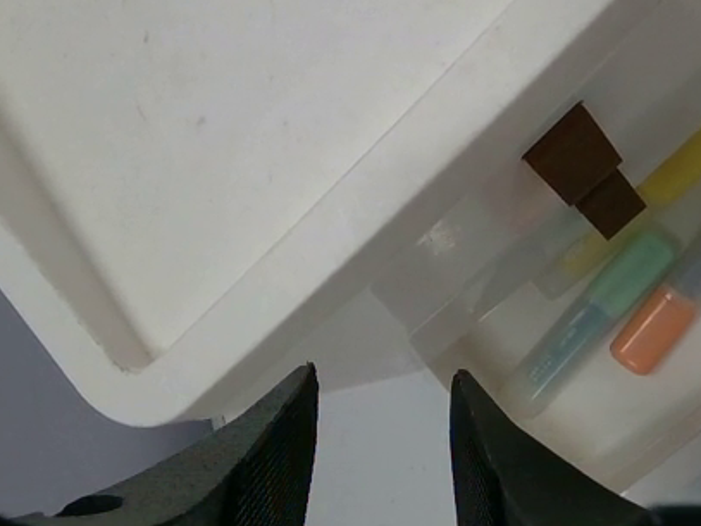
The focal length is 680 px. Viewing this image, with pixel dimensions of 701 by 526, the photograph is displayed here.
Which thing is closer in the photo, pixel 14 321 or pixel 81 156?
pixel 81 156

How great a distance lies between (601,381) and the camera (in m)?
0.359

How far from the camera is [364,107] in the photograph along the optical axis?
0.166m

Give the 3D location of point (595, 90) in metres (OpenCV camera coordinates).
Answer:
(0.064, -0.045, 0.173)

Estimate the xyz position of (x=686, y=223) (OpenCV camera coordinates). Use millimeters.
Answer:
(177, -21, 342)

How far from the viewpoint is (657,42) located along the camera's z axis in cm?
17.7

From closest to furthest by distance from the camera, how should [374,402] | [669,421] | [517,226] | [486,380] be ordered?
[517,226]
[669,421]
[486,380]
[374,402]

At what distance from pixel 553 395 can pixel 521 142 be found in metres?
0.243

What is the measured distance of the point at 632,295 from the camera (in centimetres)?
33.2

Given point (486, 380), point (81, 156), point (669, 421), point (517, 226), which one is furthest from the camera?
point (486, 380)

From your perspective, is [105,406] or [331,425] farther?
[331,425]

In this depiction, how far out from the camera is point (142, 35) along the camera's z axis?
0.202 m

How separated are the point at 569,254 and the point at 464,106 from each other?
0.754 ft

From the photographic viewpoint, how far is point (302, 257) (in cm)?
16.1

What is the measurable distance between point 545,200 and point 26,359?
327mm

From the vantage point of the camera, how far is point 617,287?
0.337m

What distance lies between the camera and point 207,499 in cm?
7.7

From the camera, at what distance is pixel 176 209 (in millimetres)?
192

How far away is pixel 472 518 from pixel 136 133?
15.0cm

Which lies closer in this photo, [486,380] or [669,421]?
[669,421]

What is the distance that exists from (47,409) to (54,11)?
269 millimetres

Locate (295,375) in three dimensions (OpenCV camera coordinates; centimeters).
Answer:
(-1.1, 2.3, 13.9)

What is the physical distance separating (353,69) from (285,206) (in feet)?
0.124
